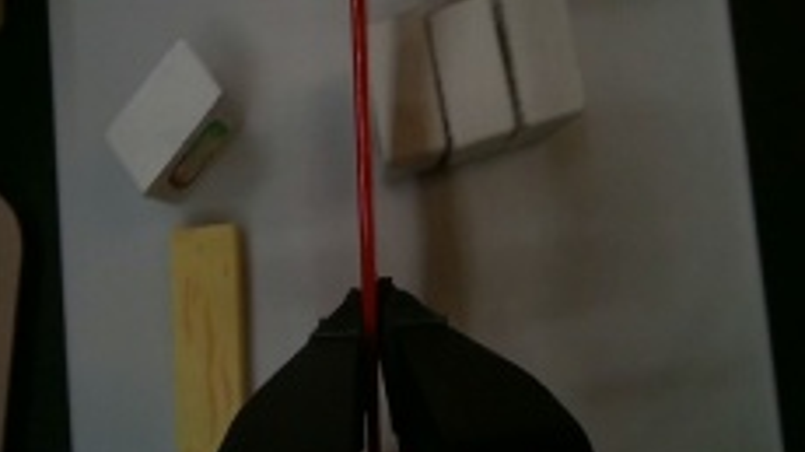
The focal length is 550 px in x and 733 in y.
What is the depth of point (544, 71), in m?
0.181
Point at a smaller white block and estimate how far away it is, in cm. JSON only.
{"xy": [169, 127], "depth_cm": 18.9}
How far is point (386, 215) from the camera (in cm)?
22.0
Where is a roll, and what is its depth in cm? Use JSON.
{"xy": [470, 85], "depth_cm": 18.2}
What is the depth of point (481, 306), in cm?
21.8
